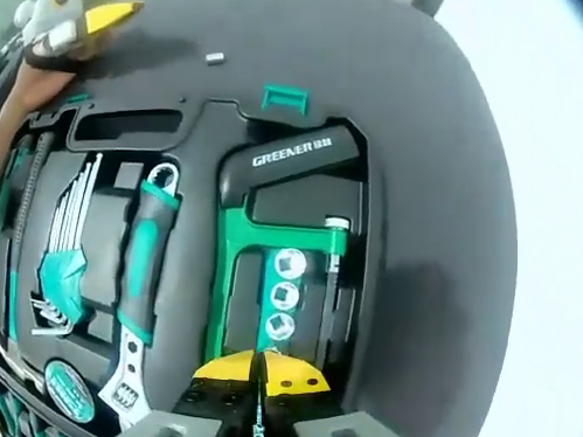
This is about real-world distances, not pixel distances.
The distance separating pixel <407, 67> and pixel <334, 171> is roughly 22 cm.
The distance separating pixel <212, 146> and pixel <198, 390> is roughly 14 cm.
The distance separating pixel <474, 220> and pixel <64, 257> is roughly 35 cm.
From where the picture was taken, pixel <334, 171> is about 16 cm away.
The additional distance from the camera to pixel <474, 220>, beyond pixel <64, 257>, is 8 cm.
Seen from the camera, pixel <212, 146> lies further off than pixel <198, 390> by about 8 cm.
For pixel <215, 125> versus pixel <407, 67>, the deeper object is pixel <407, 67>.
